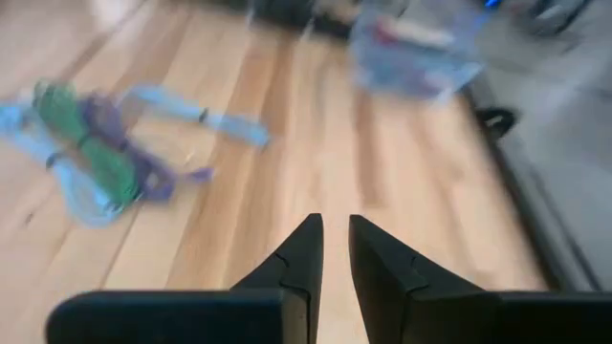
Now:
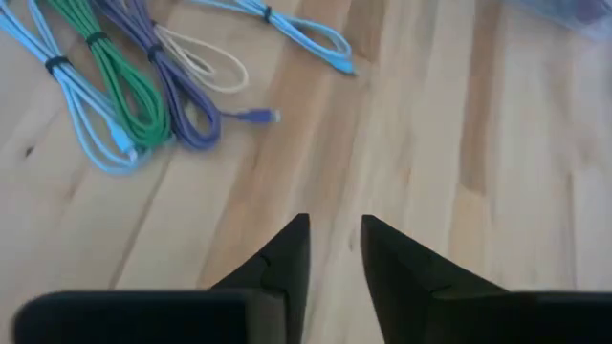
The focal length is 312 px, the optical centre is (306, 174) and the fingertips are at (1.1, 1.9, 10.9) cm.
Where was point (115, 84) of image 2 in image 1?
[98, 166]
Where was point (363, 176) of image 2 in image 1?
[286, 207]
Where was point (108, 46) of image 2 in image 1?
[94, 142]
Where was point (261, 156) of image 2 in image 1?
[206, 204]
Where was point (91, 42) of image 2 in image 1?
[81, 143]
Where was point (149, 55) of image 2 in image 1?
[121, 148]
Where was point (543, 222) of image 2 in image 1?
[434, 223]
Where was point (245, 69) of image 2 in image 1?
[190, 149]
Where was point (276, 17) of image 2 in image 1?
[212, 114]
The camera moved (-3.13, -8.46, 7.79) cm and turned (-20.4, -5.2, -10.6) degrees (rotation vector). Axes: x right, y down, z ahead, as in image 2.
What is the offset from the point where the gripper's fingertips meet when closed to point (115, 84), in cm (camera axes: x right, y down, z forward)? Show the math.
In image 1: (98, 166)
Lens distortion: small
Without the rotation = (98, 166) rotated by (20.4, 5.2, 10.6) degrees = (135, 14)
Parallax in y = 14 − 84 = -70 px
Pixels from centre = 14 − 174 = -160 px
Depth = (focal length × move down − pixels from centre × move ahead) ÷ parallax = (312 × (-8.46) − (-160) × 7.79) ÷ (-70) = (-2639.52 − (-1246.4)) ÷ (-70) = -1393.12 ÷ (-70) = 19.9 cm
Right of the camera = (x − centre x) × depth ÷ focal length = (115 − 306) × 19.9 ÷ 312 = -12.2 cm
Down from the camera = (y − centre y) × depth ÷ focal length = (84 − 174) × 19.9 ÷ 312 = -5.7 cm
Offset = (right, down, depth) − fingertips = (-12.2, -5.7, 19.9) − (1.1, 1.9, 10.9) = (-13.3, -7.6, 9.0) cm
Would the fingertips close on that exact spot? no
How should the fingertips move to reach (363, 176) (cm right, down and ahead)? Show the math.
In image 1: (286, 207)
Lens distortion: small
Without the rotation = (286, 207) rotated by (20.4, 5.2, 10.6) degrees = (319, 93)
Parallax in y = 93 − 176 = -83 px
Pixels from centre = 93 − 174 = -81 px
Depth = (focal length × move down − pixels from centre × move ahead) ÷ parallax = (312 × (-8.46) − (-81) × 7.79) ÷ (-83) = (-2639.52 − (-630.99)) ÷ (-83) = -2008.53 ÷ (-83) = 24.2 cm
Right of the camera = (x − centre x) × depth ÷ focal length = (363 − 306) × 24.2 ÷ 312 = 4.4 cm
Down from the camera = (y − centre y) × depth ÷ focal length = (176 − 174) × 24.2 ÷ 312 = 0.2 cm
Offset = (right, down, depth) − fingertips = (4.4, 0.2, 24.2) − (1.1, 1.9, 10.9) = (3.3, -1.7, 13.3) cm
Would the fingertips close on that exact spot? no
